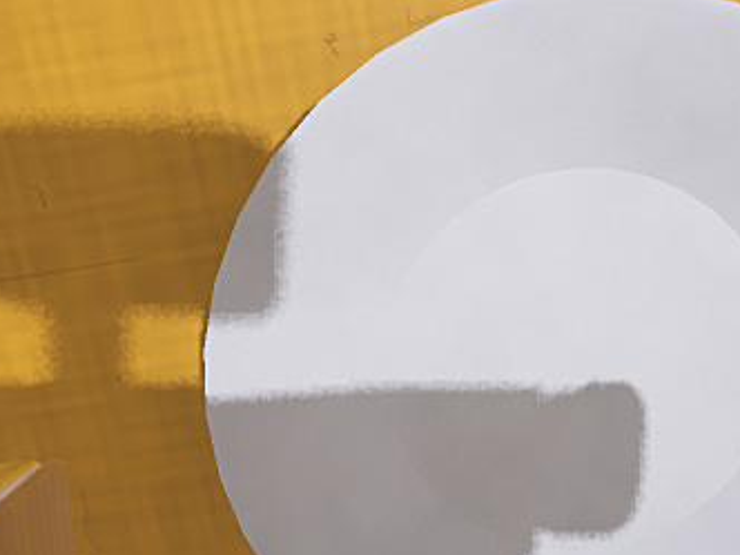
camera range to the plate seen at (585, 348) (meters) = 0.188
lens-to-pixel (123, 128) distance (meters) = 0.191
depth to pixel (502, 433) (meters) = 0.193
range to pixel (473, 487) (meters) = 0.196
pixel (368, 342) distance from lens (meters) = 0.190
